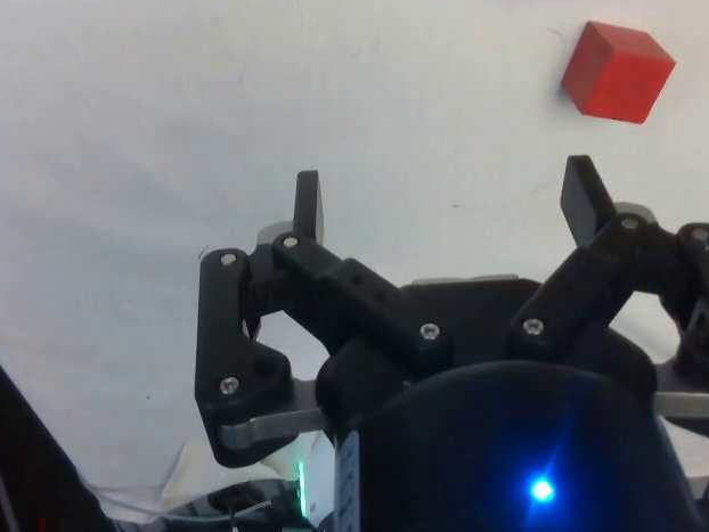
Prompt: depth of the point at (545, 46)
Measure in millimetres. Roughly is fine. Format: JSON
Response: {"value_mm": 509}

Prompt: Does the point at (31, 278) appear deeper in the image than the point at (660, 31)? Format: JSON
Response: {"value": true}

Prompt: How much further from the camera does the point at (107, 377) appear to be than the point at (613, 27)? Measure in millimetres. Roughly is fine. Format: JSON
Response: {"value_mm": 218}

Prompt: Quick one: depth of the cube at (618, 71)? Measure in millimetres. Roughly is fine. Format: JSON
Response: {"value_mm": 470}

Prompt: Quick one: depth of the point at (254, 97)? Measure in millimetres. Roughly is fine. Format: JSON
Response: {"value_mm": 520}

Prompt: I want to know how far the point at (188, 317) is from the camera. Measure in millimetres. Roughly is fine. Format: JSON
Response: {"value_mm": 666}

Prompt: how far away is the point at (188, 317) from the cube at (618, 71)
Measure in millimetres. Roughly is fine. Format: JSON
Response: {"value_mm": 429}

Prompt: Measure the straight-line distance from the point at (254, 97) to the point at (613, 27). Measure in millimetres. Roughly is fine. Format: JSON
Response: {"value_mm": 262}

